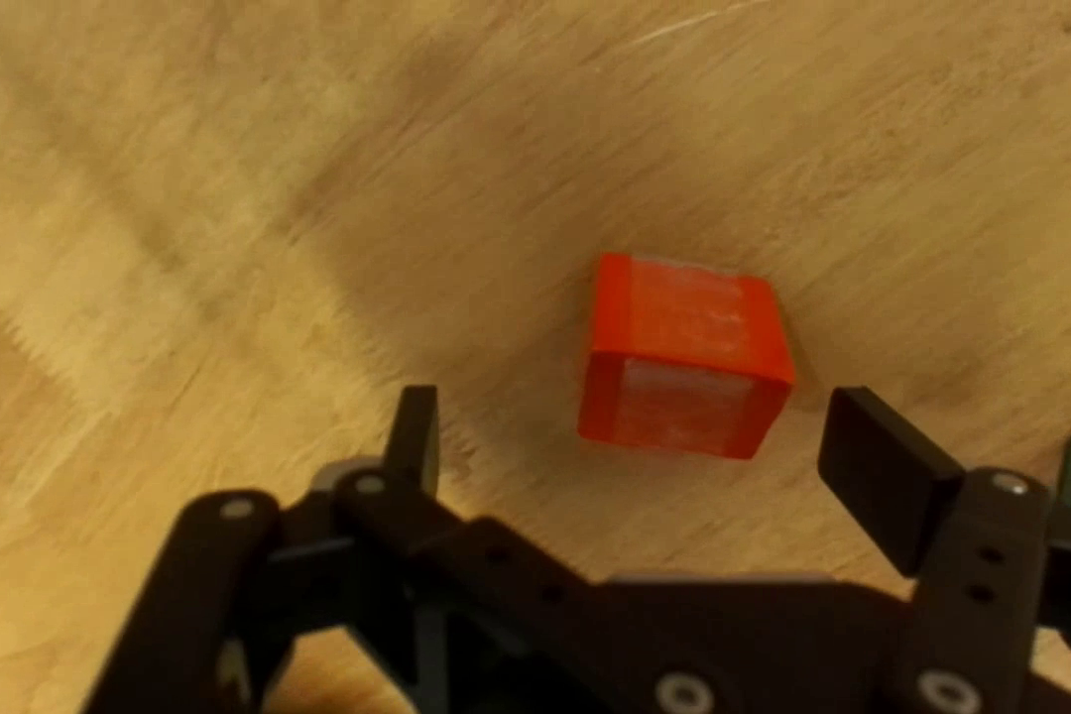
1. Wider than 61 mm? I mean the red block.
no
